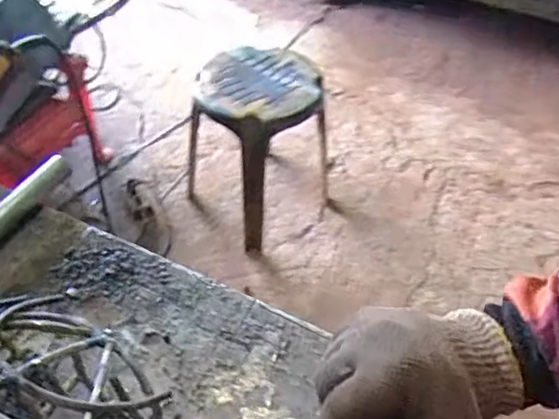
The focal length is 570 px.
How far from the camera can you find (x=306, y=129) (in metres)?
1.857

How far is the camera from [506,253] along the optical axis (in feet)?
5.294

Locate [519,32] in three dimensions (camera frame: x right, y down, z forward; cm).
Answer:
(88.3, -65.3, 210.1)

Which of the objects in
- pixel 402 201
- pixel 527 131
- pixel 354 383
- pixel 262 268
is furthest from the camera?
pixel 527 131

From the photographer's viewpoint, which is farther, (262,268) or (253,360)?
(262,268)

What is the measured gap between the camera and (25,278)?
0.482 m

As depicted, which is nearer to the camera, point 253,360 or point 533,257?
point 253,360

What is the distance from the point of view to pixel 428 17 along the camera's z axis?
219.0cm

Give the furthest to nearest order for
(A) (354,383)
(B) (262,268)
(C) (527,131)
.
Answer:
(C) (527,131) > (B) (262,268) > (A) (354,383)

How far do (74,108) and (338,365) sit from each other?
63.84 inches

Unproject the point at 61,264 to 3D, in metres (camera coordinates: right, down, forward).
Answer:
(-0.185, 0.047, 0.486)

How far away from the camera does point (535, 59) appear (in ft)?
6.983

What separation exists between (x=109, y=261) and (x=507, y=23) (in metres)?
2.029

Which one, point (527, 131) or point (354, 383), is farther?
point (527, 131)

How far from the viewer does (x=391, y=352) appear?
1.079 ft

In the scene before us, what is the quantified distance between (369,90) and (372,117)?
0.125m

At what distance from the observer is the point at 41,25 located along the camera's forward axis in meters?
1.609

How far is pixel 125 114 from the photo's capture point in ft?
6.375

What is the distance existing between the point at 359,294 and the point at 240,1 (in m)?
1.517

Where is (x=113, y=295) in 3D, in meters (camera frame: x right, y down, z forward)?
(-0.135, 0.070, 0.462)

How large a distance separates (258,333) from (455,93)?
186.7 centimetres

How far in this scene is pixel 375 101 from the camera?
79.78 inches

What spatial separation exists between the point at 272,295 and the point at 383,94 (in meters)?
0.916
